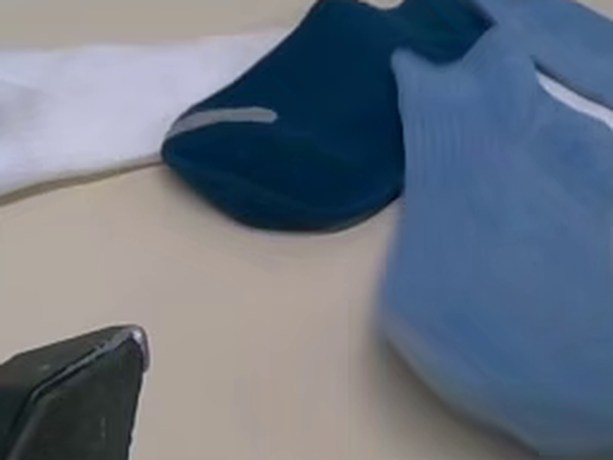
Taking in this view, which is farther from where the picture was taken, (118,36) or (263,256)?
(118,36)

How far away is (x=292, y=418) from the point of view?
245mm

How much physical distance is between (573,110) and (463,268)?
0.400 ft

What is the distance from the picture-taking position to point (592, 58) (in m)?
0.430

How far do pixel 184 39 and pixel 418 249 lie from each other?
0.512ft

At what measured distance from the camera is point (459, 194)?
1.072ft

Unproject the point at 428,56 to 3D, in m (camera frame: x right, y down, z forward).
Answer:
(0.051, -0.072, 0.397)

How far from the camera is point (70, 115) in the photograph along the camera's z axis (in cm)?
33.5

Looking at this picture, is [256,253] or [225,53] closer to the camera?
[256,253]

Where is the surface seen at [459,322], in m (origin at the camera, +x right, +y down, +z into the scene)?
(0.044, 0.027, 0.272)

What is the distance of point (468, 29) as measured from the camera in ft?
1.407

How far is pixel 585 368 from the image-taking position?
0.858ft

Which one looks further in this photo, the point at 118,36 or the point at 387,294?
the point at 118,36

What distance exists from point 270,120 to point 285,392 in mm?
113

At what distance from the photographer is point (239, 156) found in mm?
315

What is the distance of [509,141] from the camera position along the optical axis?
357 millimetres

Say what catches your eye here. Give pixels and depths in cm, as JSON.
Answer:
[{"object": "navy sock", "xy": [313, 120], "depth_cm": 34.4}, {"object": "held light blue sock", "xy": [506, 244], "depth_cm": 30.8}]
